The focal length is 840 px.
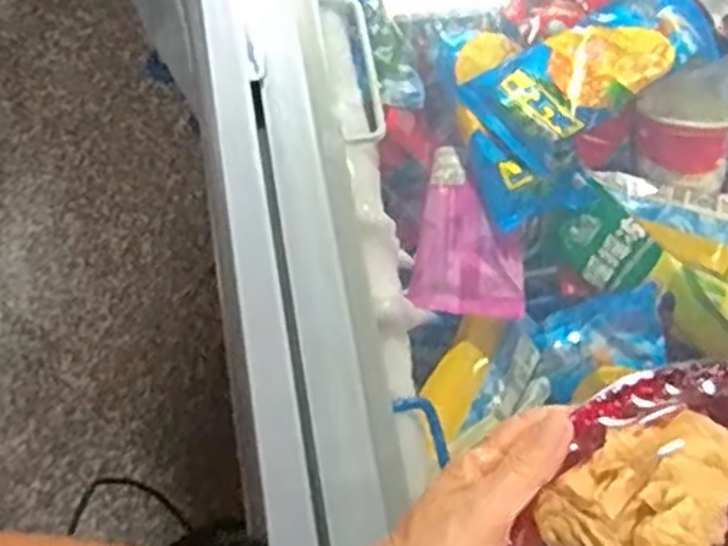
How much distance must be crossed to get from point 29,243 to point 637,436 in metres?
1.26

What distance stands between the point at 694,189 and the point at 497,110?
0.516 ft

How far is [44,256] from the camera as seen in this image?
144.2cm

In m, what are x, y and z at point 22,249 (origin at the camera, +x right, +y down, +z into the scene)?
(-0.571, -0.043, 1.442)

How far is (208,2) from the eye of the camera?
21.14 inches

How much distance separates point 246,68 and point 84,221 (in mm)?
1022

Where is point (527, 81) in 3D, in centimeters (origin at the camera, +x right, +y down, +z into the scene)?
(12.0, -14.0, 59.7)

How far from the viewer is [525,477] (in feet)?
1.25

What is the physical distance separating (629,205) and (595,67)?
104mm

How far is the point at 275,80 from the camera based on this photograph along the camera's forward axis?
52.4cm

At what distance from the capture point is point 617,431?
403 millimetres

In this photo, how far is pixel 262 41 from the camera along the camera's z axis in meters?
0.53

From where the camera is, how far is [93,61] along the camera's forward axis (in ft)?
5.11

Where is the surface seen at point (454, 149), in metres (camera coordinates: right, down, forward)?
(0.068, -0.093, 0.620)

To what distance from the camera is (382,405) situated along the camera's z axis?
1.534 ft

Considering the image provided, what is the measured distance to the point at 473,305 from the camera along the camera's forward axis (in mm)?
577

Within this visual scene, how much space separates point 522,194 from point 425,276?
9.0 centimetres
